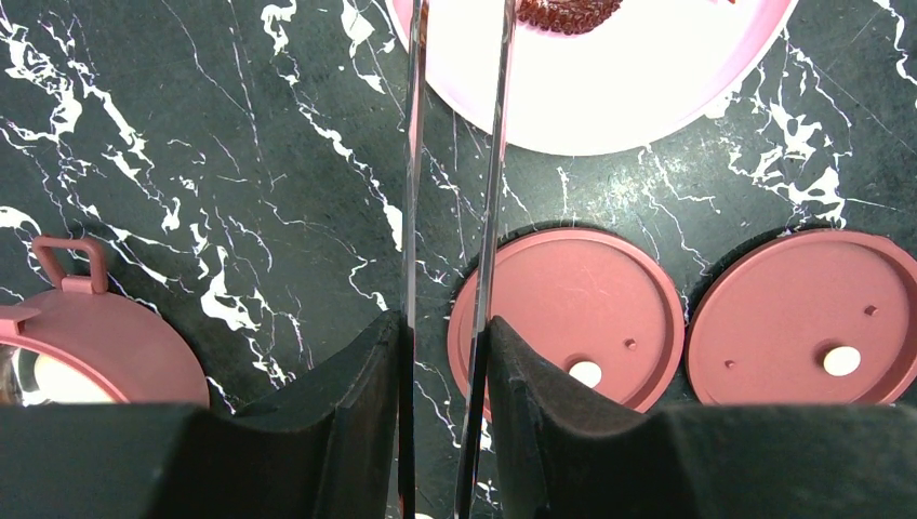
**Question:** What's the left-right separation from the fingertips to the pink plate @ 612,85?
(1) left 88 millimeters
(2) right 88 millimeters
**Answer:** 2

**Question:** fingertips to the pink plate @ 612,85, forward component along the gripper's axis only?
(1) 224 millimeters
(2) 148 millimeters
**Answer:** 2

